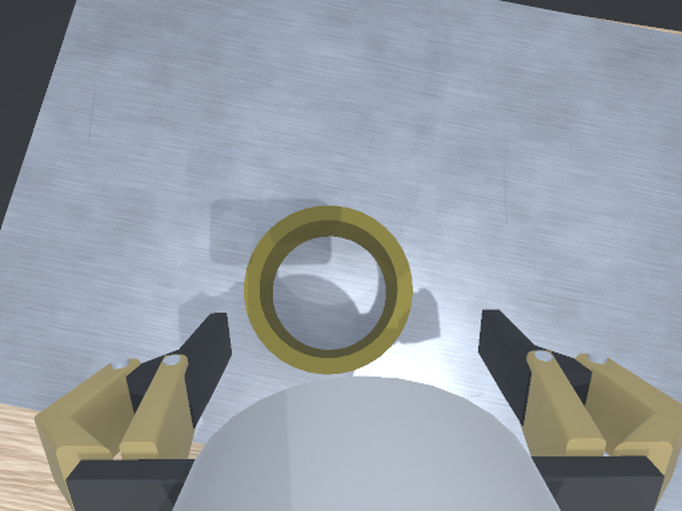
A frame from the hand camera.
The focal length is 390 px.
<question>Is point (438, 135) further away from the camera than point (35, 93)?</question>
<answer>no</answer>
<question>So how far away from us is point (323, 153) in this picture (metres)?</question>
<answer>0.277</answer>
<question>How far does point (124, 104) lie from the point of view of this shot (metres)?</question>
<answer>0.280</answer>
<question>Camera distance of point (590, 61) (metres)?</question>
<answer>0.292</answer>
